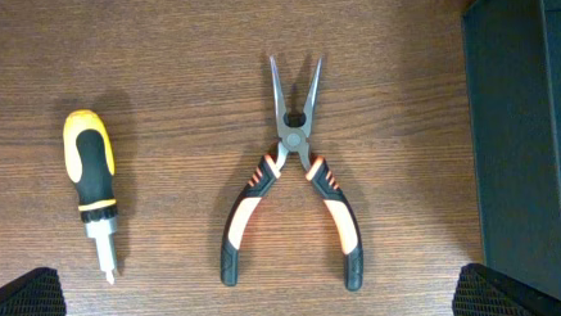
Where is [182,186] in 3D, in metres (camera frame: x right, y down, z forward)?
(-0.070, 0.020, 0.296)

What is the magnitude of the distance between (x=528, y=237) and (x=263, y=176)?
0.158 m

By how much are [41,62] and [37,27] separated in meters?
0.027

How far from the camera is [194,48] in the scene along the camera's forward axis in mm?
298

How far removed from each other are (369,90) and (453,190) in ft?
0.297

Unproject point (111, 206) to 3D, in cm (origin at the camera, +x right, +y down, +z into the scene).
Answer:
(-11.5, 3.3, 27.9)

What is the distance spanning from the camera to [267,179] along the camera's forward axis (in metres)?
0.279

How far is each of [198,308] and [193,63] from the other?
0.174 meters

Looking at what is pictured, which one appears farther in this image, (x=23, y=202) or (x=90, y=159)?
(x=23, y=202)

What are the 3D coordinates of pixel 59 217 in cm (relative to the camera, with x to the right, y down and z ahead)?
(-16.1, 4.3, 29.7)

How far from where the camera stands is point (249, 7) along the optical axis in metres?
0.298

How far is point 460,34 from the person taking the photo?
0.971 ft

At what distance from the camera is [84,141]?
0.877 ft

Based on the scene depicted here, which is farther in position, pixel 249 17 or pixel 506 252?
pixel 249 17

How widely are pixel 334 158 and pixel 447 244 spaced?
0.097 metres

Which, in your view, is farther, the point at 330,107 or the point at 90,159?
the point at 330,107

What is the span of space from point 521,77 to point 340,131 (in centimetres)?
11.3

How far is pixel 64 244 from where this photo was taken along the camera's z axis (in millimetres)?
296

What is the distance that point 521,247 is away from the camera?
0.805 ft

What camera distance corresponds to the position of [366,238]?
0.294m

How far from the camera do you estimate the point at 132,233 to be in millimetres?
296
